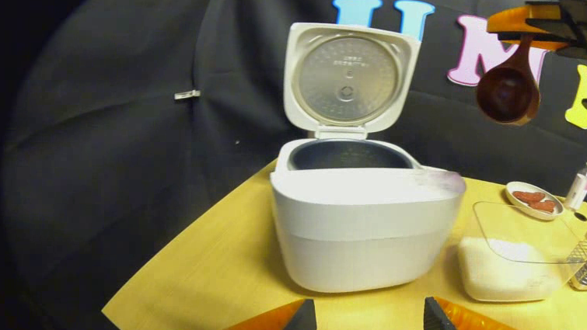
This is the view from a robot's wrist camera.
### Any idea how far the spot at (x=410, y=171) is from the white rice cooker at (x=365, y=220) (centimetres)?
I'd say 9.0 cm.

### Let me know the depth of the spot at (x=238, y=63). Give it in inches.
Depth: 32.9 in.

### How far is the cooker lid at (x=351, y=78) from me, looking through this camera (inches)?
The camera is 17.4 in from the cooker lid at (x=351, y=78).

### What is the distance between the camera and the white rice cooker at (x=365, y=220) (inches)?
8.8 in from the camera.

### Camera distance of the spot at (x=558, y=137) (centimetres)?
Somewhere near 49.9 cm.

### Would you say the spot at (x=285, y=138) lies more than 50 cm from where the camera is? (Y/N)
Y

